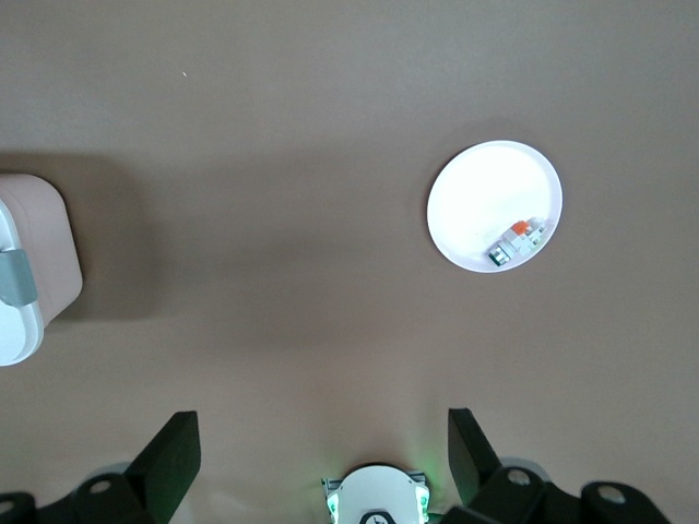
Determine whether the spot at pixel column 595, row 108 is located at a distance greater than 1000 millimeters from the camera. no
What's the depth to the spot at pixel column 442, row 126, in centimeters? 55.9 centimeters
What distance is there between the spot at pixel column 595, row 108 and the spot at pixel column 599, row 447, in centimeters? 58.0 centimeters
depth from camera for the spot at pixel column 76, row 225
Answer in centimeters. 60.9 centimeters
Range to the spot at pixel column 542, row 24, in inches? 20.3 inches
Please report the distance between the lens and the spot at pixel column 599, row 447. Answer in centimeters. 74.7 centimeters
